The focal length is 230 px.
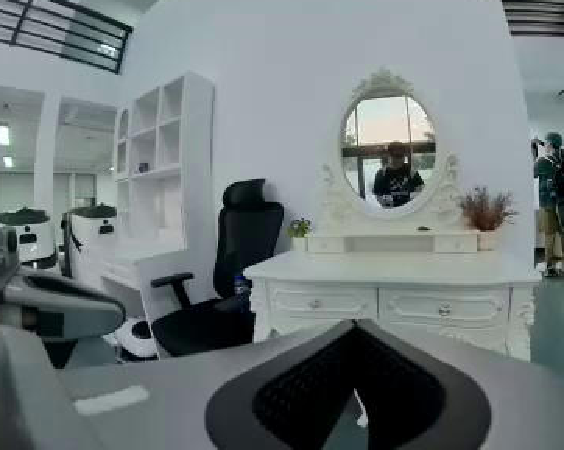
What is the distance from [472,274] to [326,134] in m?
0.930

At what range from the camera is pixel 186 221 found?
1.528 m

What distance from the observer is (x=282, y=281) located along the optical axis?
2.675 ft

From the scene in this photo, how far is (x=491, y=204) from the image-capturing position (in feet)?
2.165

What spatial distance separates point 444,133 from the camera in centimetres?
80.0

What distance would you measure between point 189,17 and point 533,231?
3.010m

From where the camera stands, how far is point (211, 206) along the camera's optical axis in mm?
1684

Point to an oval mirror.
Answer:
[394,150]

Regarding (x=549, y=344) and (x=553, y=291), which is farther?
(x=553, y=291)

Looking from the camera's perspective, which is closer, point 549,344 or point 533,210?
point 533,210

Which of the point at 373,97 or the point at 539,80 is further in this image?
the point at 539,80

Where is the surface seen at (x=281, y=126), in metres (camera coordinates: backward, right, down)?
(-1.296, -0.024, -0.549)

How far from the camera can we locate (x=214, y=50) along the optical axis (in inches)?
62.63

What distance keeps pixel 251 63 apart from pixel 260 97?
0.284 m

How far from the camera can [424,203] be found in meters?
0.877

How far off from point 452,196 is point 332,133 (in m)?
0.639

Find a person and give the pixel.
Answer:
(550, 203)

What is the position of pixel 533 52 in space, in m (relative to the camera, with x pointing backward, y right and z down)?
(-1.224, 2.667, -2.031)

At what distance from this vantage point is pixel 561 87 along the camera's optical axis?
50.80 inches
